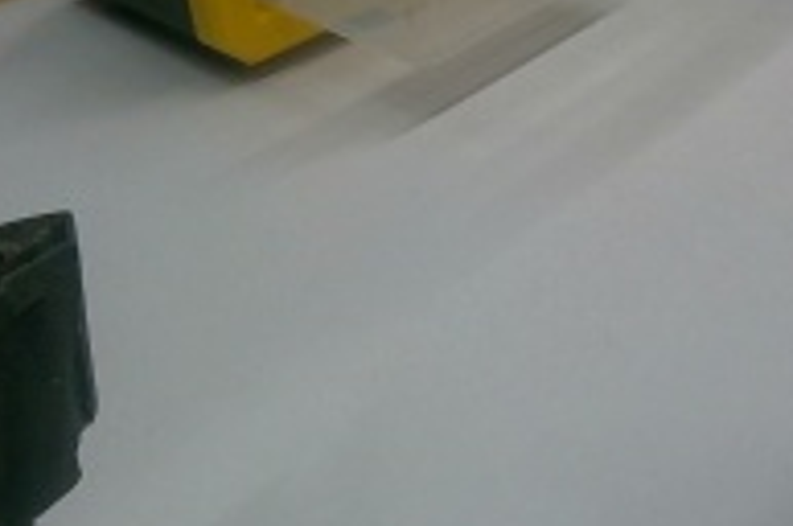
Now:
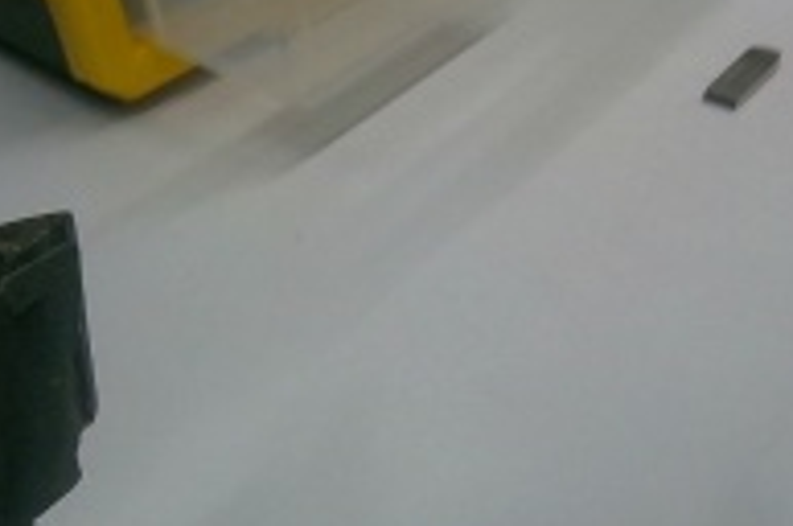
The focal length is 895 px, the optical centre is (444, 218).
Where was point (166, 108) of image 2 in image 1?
[287, 74]
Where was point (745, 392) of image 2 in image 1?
out of view
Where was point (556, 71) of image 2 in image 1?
[676, 50]
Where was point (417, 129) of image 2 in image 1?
[533, 99]
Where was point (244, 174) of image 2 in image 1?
[360, 136]
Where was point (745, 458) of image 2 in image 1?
out of view
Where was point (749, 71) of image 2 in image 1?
out of view
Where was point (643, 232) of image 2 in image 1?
[770, 199]
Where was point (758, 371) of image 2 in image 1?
out of view
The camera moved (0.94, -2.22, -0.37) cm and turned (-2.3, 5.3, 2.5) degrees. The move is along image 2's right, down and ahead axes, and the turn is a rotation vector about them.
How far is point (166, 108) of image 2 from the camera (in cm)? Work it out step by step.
In image 1: (287, 74)
Lens distortion: small
With the camera's turn undone = (287, 74) rotated by (2.3, -5.3, -2.5) degrees = (191, 42)
Disparity in y = 42 - 108 = -66 px
Pixels from centre = 42 - 218 = -176 px
Depth = (focal length · move down - pixels from centre · move ahead) / disparity = (895 · (-2.22) - (-176) · (-0.37)) / (-66) = (-1986.9 - 65.12) / (-66) = -2052.02 / (-66) = 31.1 cm
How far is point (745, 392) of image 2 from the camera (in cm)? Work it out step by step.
In image 1: out of view, so can't triangulate
Depth ≈ 20.7 cm
